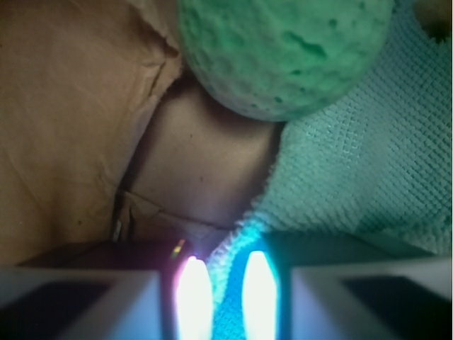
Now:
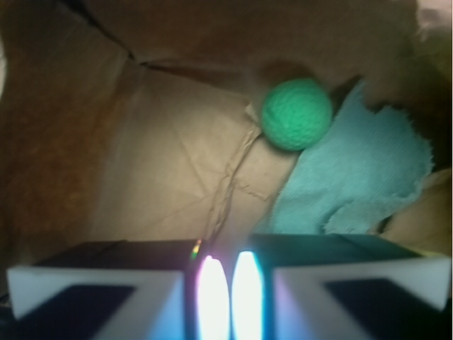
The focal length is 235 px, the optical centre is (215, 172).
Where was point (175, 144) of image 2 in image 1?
out of view
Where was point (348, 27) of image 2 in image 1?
out of view
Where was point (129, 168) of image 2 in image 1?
out of view
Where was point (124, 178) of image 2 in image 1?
out of view
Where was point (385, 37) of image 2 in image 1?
out of view
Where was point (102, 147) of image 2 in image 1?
out of view
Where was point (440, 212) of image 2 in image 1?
out of view
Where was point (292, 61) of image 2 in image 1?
out of view
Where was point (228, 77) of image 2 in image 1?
out of view
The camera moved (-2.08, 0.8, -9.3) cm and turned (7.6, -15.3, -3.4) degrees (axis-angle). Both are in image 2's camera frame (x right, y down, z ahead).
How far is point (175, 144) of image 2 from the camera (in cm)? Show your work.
Match in image 1: out of view, so can't triangulate
Depth by eye ≈ 17.2 cm
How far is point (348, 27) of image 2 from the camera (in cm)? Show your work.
Match in image 1: out of view, so can't triangulate
Depth by eye ≈ 10.2 cm
